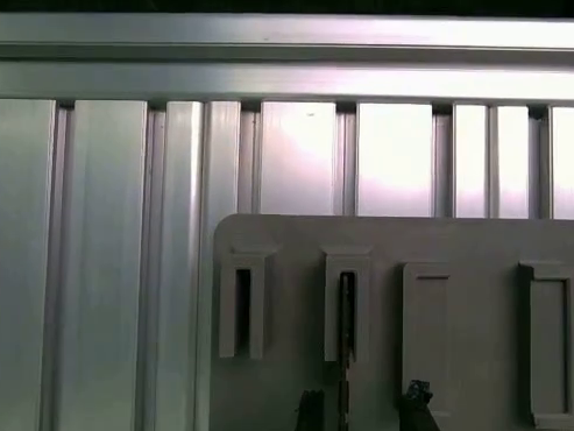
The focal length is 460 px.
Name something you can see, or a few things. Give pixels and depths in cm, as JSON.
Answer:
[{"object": "gray fixture plate", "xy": [469, 240], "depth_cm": 17.7}]

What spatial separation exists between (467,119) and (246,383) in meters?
0.14

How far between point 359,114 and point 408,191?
3.8 cm

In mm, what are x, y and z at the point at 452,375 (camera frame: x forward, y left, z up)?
(178, -65, -63)

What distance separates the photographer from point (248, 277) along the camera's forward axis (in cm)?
17.1

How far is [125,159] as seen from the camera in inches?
7.70

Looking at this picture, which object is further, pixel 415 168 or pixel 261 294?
pixel 415 168

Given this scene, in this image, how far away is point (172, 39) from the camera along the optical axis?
0.19 metres

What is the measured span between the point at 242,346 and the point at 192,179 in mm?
71

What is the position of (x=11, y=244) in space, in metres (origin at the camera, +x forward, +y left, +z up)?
(0.199, 0.115, -0.012)

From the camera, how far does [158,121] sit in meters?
0.20

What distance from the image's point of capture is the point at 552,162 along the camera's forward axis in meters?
0.18

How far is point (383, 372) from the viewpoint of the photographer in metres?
0.18

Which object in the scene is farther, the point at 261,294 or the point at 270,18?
the point at 270,18

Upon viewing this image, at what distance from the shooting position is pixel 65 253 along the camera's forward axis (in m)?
0.20

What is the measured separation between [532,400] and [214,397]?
0.397 feet

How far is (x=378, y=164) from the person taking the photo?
188 mm
